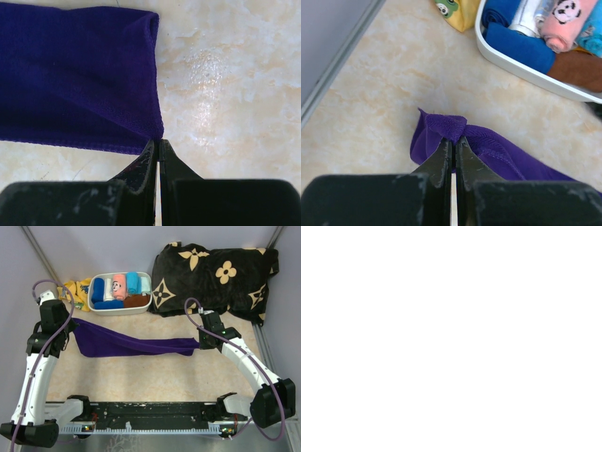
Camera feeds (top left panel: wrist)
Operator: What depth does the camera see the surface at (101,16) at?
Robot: 22.8 cm
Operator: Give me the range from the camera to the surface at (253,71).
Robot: 23.5 cm
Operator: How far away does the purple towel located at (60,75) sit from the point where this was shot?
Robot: 24.3 cm
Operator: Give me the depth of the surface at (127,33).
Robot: 22.7 cm
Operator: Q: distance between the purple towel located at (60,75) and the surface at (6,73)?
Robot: 7.1 cm
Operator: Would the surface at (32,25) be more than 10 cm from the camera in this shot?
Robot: yes
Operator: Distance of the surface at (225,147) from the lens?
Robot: 26.7 cm
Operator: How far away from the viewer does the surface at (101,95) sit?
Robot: 23.5 cm
